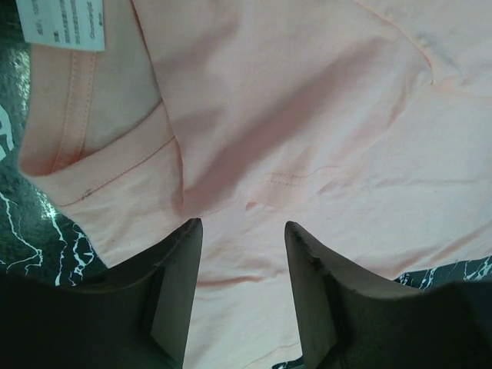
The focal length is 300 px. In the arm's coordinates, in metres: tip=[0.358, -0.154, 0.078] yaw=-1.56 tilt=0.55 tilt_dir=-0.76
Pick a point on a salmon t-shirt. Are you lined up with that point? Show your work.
Salmon t-shirt: at (335, 117)
Where the gripper would land: (208, 176)
Gap right in the image ≈ 0.096 m
Gap up in the image ≈ 0.032 m
Image right, in the arm's axes = (cos(yaw), sin(yaw)) = (cos(-1.56), sin(-1.56)) = (0.011, -1.000)
Image up, in the arm's axes = (-sin(yaw), cos(yaw)) = (1.000, 0.011)
Move = gap right × image right + gap up × image up = 0.096 × (0.011, -1.000) + 0.032 × (1.000, 0.011) = (0.033, -0.096) m
Target = tip + move = (0.358, -0.154) + (0.033, -0.096) = (0.391, -0.250) m
Distance to move = √(0.033² + (-0.096)²) = 0.102 m
Lined up (within 0.02 m)? 0.102 ≥ 0.02, so no
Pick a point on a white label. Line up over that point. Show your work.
White label: at (58, 23)
Where the gripper would land: (208, 176)
Gap right in the image ≈ -0.066 m
Gap up in the image ≈ 0.089 m
Image right, in the arm's axes = (cos(yaw), sin(yaw)) = (cos(-1.56), sin(-1.56)) = (0.011, -1.000)
Image up, in the arm's axes = (-sin(yaw), cos(yaw)) = (1.000, 0.011)
Move = gap right × image right + gap up × image up = -0.066 × (0.011, -1.000) + 0.089 × (1.000, 0.011) = (0.088, 0.067) m
Target = tip + move = (0.358, -0.154) + (0.088, 0.067) = (0.446, -0.087) m
Distance to move = √(0.088² + 0.067²) = 0.111 m
Already lined up (within 0.02 m)? 0.111 ≥ 0.02, so no
